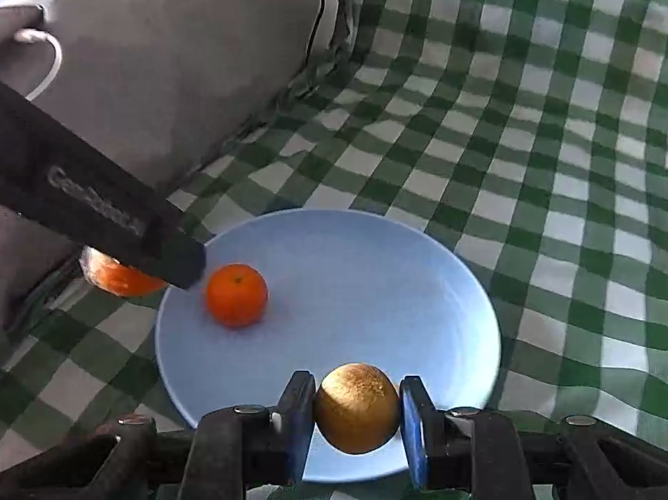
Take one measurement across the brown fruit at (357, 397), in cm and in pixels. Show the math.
Physical span: about 2.3 cm
Opposite edges: (357, 363), (357, 455)
Span in the image = 455 - 363 = 92 px
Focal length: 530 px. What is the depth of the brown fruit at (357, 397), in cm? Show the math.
Distance from the camera = focal length * physical span / span in the image = 530 * 2.3 / 92 = 13.2 cm
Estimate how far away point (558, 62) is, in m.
0.531
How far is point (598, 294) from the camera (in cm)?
35.7
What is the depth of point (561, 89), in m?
0.542
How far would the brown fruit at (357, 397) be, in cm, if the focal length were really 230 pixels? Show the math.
Distance from the camera = focal length * physical span / span in the image = 230 * 2.3 / 92 = 5.8 cm
